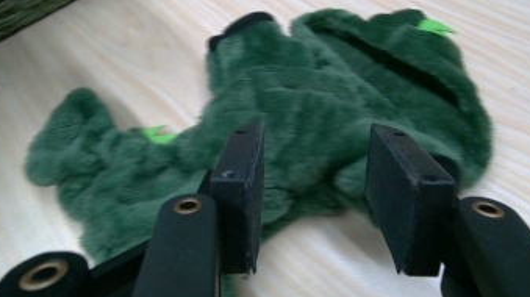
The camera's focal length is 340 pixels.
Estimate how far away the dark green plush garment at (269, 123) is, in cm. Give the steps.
True size ≈ 25.1 cm
Opposite edges: (38, 184), (466, 72)
Size in the image = √((466 − 38)² + (184 − 72)²) = 442 px
Depth = focal length × true size ÷ size in the image = 340 × 25.1 ÷ 442 = 19.3 cm
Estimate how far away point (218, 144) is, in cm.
17.3
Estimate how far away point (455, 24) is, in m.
0.258
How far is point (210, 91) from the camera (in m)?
0.242
